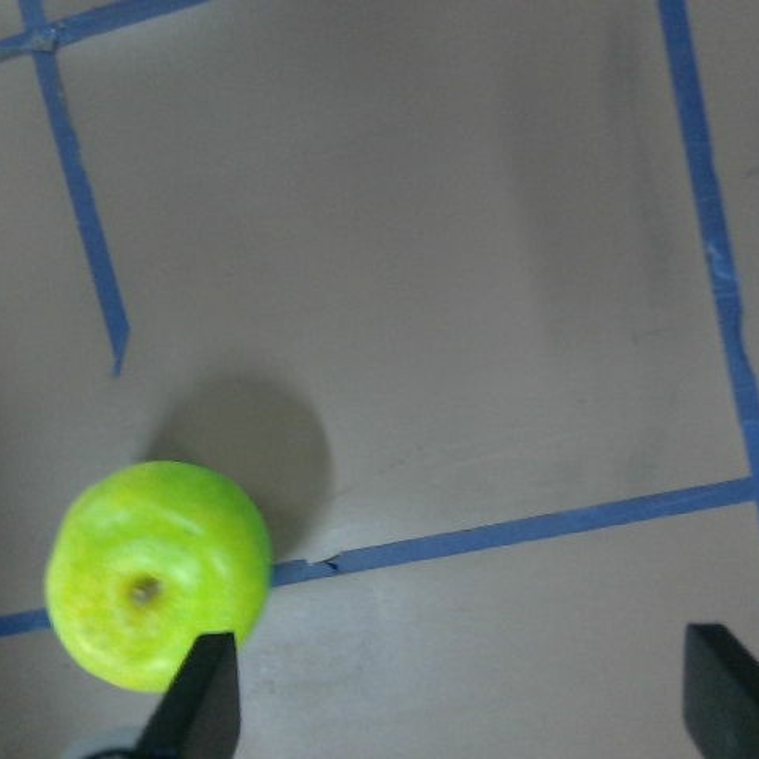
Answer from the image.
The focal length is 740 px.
1. Measure the sideways offset of the bright lime-green round apple located at x=162, y=562 from the jaws. Use centimetres. Positive means right.
-10.2
2. Still short of the bright lime-green round apple located at x=162, y=562 after the jaws advance 5 cm straight ahead? Write 1 for yes and 0 for no.
1
